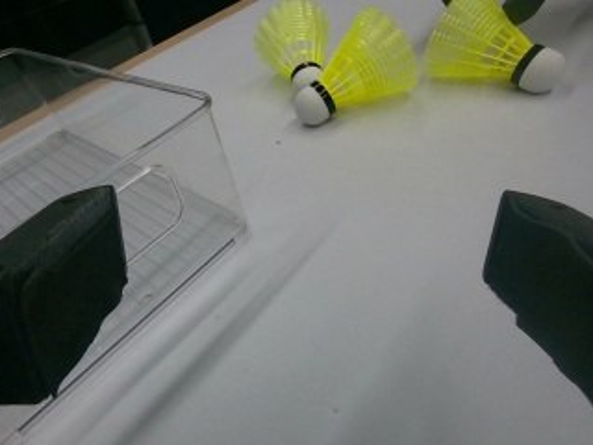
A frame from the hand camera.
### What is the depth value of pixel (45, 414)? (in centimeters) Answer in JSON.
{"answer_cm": 15.9}

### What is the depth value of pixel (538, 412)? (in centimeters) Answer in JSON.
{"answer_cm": 13.5}

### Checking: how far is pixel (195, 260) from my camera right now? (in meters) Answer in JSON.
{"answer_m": 0.206}

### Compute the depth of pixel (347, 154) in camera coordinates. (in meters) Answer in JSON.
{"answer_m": 0.259}

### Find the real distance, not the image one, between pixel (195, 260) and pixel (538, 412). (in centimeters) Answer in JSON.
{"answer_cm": 15.5}

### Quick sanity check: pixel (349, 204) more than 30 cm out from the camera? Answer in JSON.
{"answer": false}

